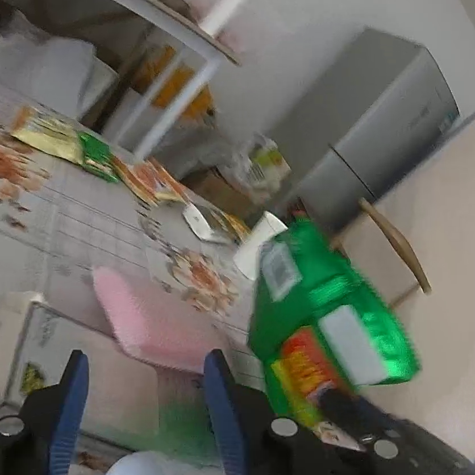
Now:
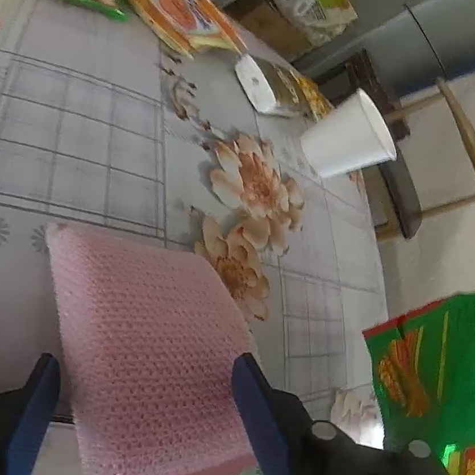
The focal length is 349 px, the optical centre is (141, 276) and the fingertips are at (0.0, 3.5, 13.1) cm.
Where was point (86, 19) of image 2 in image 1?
[95, 180]
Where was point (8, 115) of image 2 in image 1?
[62, 222]
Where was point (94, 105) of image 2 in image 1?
[106, 227]
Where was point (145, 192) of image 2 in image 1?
[137, 271]
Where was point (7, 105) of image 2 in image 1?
[61, 218]
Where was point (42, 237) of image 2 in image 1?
[88, 277]
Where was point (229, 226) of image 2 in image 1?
[186, 295]
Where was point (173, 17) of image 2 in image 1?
[143, 180]
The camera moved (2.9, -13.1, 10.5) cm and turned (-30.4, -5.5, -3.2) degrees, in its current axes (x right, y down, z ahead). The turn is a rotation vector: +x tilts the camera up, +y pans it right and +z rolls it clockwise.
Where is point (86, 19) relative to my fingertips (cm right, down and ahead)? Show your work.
Match in image 1: (95, 180)
Lens distortion: too large to triangulate
Estimated depth ≈ 19.2 cm
Right of the camera ≈ -3.9 cm
Down from the camera ≈ -17.9 cm
From the fingertips = (right, down, depth) − fingertips = (-3.9, -17.9, 19.2) − (0.0, 3.5, 13.1) = (-3.9, -21.4, 6.1) cm
Between the fingers? no
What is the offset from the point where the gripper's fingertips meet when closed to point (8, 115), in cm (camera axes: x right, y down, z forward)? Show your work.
Match in image 1: (62, 222)
Lens distortion: too large to triangulate
Estimated depth ≈ 15.2 cm
Right of the camera ≈ -6.6 cm
Down from the camera ≈ -8.0 cm
From the fingertips = (right, down, depth) − fingertips = (-6.6, -8.0, 15.2) − (0.0, 3.5, 13.1) = (-6.6, -11.5, 2.1) cm
Between the fingers? no
